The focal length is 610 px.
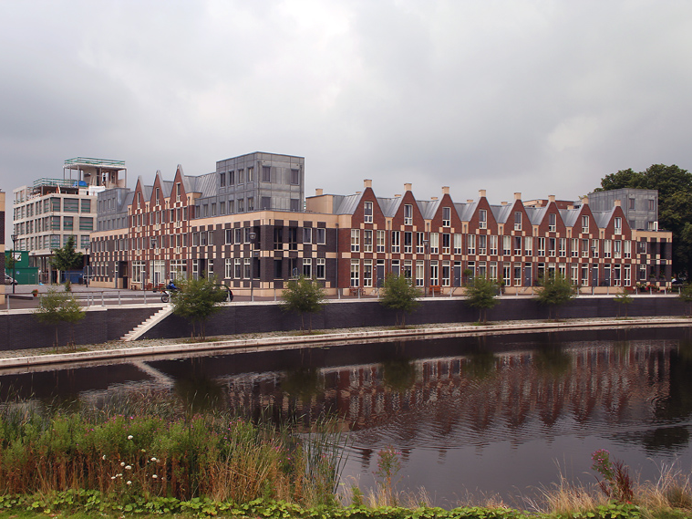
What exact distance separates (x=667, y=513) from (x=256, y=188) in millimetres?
51147

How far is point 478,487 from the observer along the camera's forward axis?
14.4 metres

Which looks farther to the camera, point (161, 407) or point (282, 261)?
point (282, 261)

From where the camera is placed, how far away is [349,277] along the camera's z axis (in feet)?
194

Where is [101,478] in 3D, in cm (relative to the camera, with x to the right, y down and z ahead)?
(-444, 398, 1090)

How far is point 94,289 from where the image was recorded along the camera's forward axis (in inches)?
2885

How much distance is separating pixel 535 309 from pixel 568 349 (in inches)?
672

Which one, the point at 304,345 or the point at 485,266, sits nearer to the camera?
the point at 304,345

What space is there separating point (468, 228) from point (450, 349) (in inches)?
1240

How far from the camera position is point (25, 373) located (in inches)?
1092

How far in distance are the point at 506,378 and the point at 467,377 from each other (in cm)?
183

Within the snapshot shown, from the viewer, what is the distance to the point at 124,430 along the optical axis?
38.3ft

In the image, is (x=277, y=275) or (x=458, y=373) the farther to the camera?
(x=277, y=275)

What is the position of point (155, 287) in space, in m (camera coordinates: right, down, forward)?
(-20.60, 3.05, 65.00)

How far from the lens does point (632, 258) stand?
80.4m

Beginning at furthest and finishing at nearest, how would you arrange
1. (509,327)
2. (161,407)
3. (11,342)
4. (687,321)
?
(687,321)
(509,327)
(11,342)
(161,407)

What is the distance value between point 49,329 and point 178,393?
1444 centimetres

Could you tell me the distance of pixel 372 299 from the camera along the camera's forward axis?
48636 mm

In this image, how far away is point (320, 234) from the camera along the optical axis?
193 ft

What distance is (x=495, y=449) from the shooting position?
17.4 m

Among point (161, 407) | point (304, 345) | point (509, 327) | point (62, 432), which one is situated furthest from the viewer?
point (509, 327)

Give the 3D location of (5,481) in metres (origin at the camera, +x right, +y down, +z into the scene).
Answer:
(-6.19, 4.03, 10.85)

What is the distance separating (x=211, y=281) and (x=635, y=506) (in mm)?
30684
